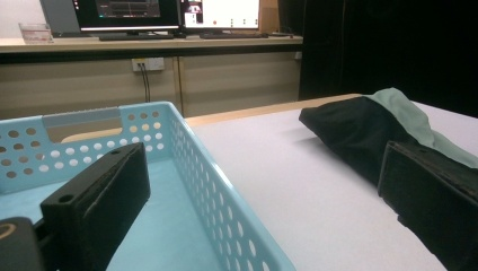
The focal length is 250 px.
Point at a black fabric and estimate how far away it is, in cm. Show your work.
Location: (354, 125)
Edges: (334, 153), (380, 105)
Size in pixels = sqrt((380 - 334)^2 + (153 - 105)^2) = 66 px
Physical size: about 9.6 cm
Depth = focal length * physical size / size in pixels = 250 * 9.6 / 66 = 36.4 cm
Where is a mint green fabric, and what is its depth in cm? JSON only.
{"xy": [389, 97], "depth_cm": 37.4}
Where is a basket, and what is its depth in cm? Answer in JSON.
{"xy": [197, 230], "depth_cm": 23.2}
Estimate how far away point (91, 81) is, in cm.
125.4
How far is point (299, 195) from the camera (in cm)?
28.7
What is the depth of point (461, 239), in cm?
6.0
